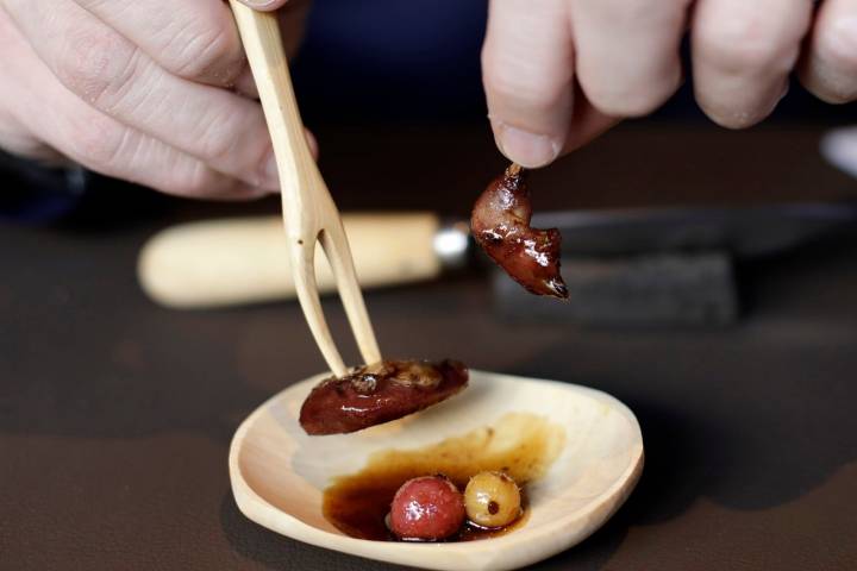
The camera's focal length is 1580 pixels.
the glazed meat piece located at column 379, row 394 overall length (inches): 1.4
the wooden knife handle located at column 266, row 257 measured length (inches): 3.1
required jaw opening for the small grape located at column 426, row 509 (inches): 0.6
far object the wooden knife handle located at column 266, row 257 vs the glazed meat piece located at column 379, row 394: wooden knife handle
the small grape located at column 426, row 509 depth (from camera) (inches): 12.3
